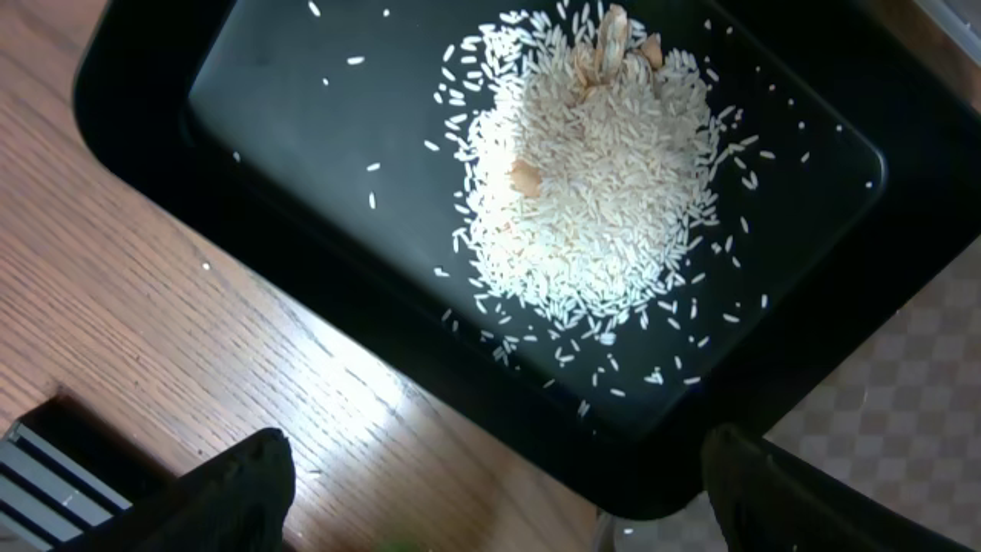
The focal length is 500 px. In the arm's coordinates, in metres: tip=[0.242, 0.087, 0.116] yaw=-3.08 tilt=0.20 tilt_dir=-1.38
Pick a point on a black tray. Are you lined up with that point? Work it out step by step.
Black tray: pixel (621, 454)
Where the gripper would land: (500, 281)
Error right in the image ≈ 0.058 m
Error up in the image ≈ -0.084 m
Image right, in the arm's axes = (cos(yaw), sin(yaw)) = (cos(-3.08), sin(-3.08)) = (-0.998, -0.062)
Image up, in the arm's axes = (-sin(yaw), cos(yaw)) = (0.062, -0.998)
Move = error right × image right + error up × image up = 0.058 × (-0.998, -0.062) + (-0.084) × (0.062, -0.998) = (-0.063, 0.080) m
Target = tip + move = (0.242, 0.087) + (-0.063, 0.080) = (0.179, 0.167) m
Length of the move = √((-0.063)² + 0.080²) = 0.102 m
Lined up (within 0.02 m)? 0.102 ≥ 0.02, so no
